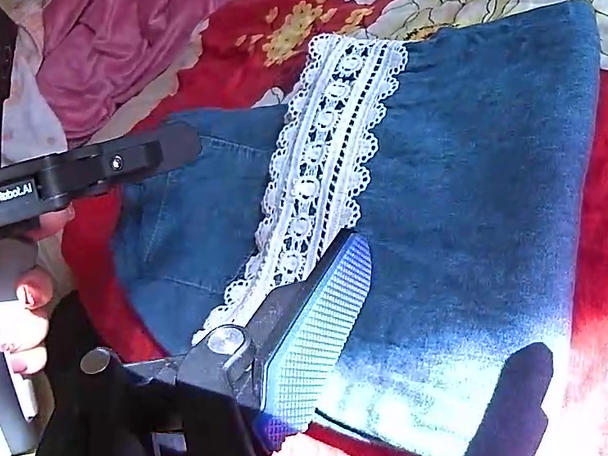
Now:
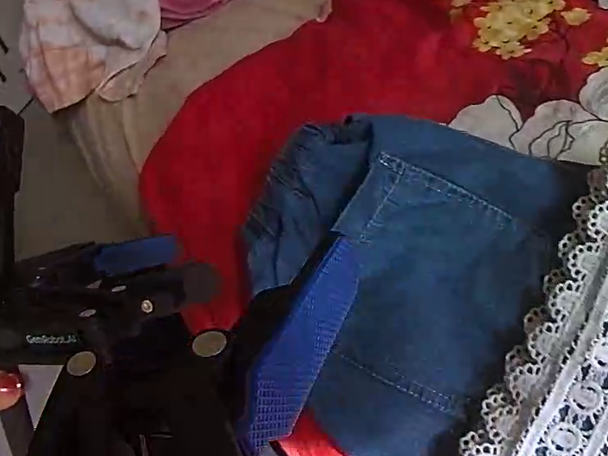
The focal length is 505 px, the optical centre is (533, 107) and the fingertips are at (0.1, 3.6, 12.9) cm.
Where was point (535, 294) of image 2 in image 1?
[266, 177]
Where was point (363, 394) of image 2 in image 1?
[172, 293]
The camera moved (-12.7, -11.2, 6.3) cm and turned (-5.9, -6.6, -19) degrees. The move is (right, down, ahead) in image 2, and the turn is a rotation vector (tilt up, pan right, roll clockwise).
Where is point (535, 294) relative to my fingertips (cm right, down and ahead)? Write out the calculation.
In image 1: (266, 177)
Lens distortion: noticeable, but triangulation still works here
With the camera's turn undone = (266, 177) rotated by (5.9, 6.6, 19) degrees = (336, 47)
Shift in y = 47 - 294 = -247 px
Pixels from centre = 47 - 107 = -60 px
Depth = (focal length · move down - pixels from centre · move ahead) / shift = (505 · (-11.2) - (-60) · 6.3) / (-247) = (-5656 - (-378)) / (-247) = -5278 / (-247) = 21.4 cm
Right of the camera ≈ 0.1 cm
Down from the camera ≈ 8.4 cm
From the fingertips = (right, down, depth) - fingertips = (0.1, 8.4, 21.4) - (0.1, 3.6, 12.9) = (0.0, 4.8, 8.5) cm
Between the fingers? no
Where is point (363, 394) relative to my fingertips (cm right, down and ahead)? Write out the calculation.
In image 1: (172, 293)
Lens distortion: too large to triangulate
Depth by eye ≈ 18.8 cm
Right of the camera ≈ -7.5 cm
Down from the camera ≈ 12.7 cm
From the fingertips = (right, down, depth) - fingertips = (-7.5, 12.7, 18.8) - (0.1, 3.6, 12.9) = (-7.6, 9.1, 5.9) cm
Between the fingers? no
